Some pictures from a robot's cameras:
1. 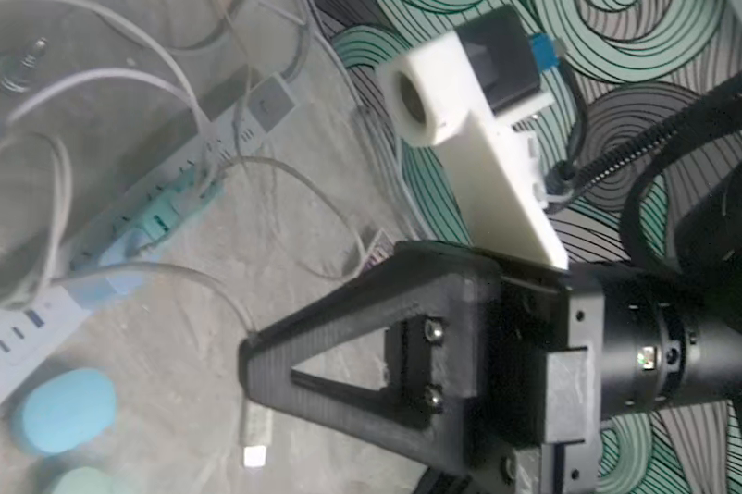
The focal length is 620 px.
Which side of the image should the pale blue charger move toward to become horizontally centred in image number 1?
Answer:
right
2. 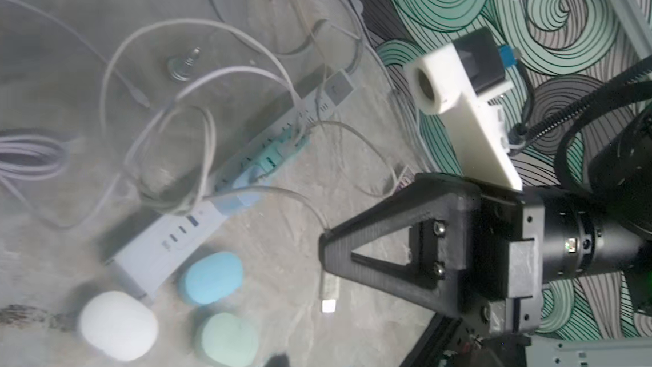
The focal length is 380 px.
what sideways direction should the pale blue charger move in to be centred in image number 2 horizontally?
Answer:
right
